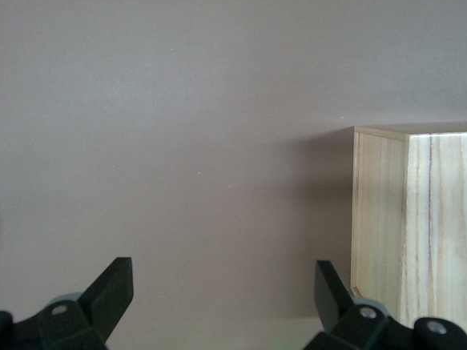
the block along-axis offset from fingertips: 9.8 inches
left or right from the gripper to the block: right
